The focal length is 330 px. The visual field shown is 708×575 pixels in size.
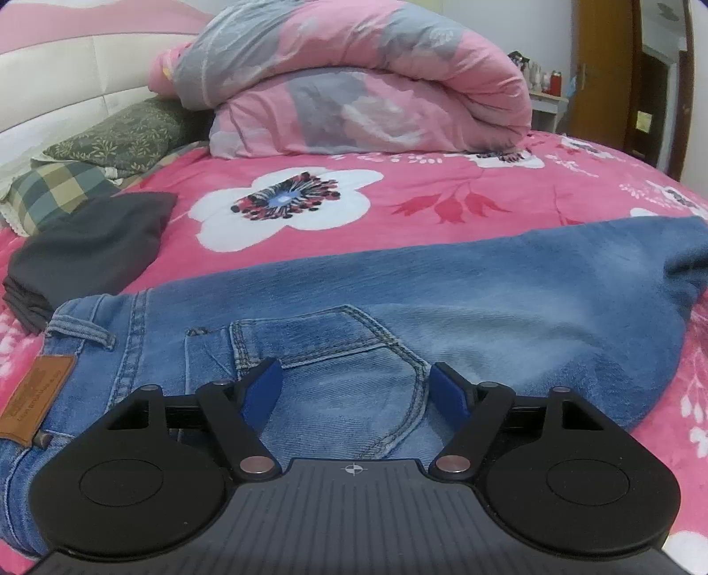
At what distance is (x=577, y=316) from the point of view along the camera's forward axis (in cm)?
19.2

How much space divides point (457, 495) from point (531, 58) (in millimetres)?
2585

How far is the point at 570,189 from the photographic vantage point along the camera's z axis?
44.1cm

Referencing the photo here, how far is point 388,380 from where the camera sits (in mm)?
148

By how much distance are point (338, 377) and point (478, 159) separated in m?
0.54

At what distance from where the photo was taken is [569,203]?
15.46 inches

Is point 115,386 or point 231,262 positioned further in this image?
point 231,262

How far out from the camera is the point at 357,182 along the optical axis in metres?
0.42

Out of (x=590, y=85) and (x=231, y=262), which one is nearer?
(x=231, y=262)

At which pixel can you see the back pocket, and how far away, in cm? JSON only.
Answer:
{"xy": [336, 354], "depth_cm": 15.9}

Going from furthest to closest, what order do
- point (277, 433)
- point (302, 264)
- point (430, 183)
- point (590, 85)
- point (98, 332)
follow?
point (590, 85) → point (430, 183) → point (302, 264) → point (98, 332) → point (277, 433)

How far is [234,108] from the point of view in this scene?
0.54 meters

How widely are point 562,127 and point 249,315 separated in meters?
2.37

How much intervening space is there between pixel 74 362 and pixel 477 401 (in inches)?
7.48

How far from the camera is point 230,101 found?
544mm

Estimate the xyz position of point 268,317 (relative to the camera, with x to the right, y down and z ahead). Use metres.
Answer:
(-0.048, 0.015, 0.180)

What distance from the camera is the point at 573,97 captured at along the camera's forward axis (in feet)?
4.99

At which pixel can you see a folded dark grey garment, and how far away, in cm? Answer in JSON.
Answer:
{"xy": [93, 247], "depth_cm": 23.6}

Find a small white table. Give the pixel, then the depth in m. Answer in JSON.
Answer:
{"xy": [544, 101], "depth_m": 1.593}

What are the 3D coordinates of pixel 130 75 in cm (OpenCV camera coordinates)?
(-62.0, -59.5, 60.8)

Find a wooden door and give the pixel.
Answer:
(606, 67)
